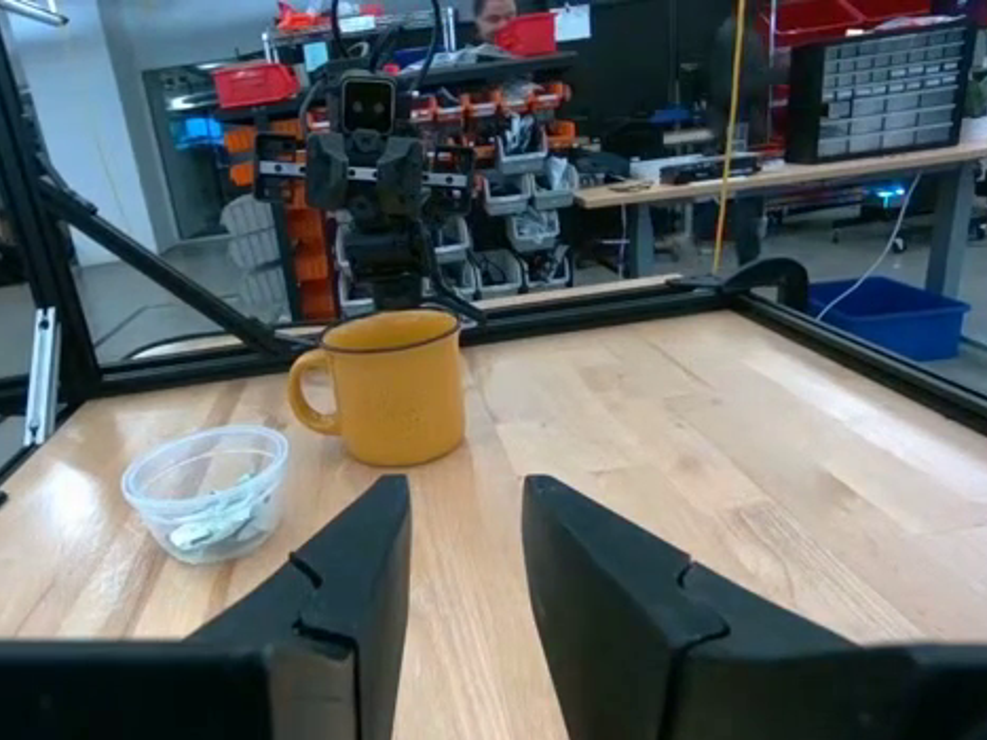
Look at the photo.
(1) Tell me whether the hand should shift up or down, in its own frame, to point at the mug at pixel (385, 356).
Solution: down
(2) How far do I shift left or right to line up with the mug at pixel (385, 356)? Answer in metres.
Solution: 0.019 m left
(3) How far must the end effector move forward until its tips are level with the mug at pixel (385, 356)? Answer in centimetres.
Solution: 35.2 cm
